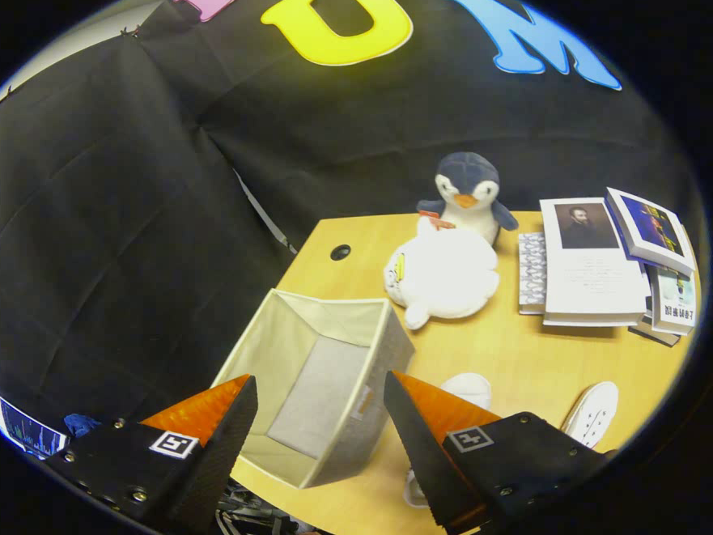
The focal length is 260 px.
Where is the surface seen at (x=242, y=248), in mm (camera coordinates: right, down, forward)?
(-452, -88, 987)

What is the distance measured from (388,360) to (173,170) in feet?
3.112

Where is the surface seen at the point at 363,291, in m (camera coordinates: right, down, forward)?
(0.016, 0.059, 0.567)

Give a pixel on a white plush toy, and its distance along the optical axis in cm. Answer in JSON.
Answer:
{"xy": [442, 275], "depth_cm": 39.6}

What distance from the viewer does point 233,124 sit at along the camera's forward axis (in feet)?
2.252

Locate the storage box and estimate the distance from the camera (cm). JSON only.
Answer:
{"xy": [312, 385], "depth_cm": 42.0}

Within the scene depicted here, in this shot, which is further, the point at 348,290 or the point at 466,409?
the point at 348,290

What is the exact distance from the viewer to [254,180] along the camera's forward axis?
35.12 inches

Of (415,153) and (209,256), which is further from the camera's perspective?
(209,256)

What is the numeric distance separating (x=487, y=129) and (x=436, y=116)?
0.116 metres

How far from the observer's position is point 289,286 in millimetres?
667

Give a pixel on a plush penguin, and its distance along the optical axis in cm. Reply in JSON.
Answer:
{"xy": [468, 194], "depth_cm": 37.5}

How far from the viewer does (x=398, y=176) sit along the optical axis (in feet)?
2.159

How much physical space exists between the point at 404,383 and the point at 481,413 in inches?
1.83

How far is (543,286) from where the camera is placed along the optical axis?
1.151 ft

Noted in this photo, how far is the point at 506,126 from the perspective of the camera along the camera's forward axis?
41.6cm

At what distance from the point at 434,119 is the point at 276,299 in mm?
531

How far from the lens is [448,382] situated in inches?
12.86

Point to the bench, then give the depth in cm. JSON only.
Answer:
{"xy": [522, 352], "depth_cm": 34.0}

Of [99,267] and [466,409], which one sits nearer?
[466,409]

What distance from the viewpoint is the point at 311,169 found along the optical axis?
752 millimetres
